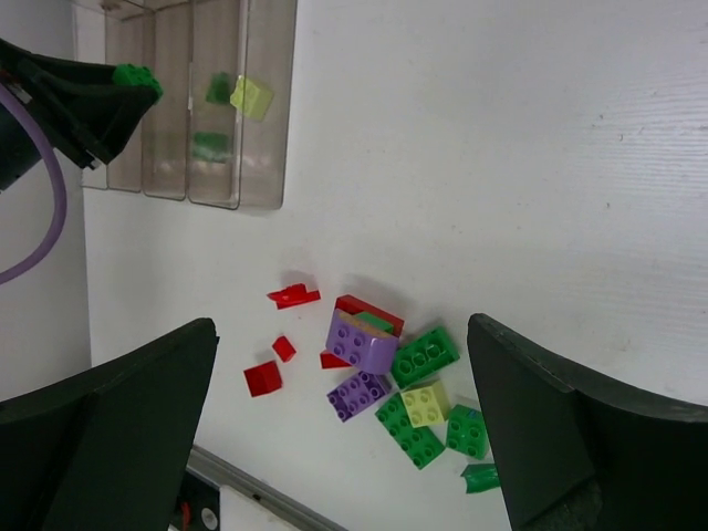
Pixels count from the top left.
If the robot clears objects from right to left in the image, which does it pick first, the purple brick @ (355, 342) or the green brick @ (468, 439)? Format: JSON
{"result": "the green brick"}
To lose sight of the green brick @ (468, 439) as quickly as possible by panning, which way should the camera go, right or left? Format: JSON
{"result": "left"}
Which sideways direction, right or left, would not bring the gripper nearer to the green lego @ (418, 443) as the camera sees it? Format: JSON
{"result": "left"}
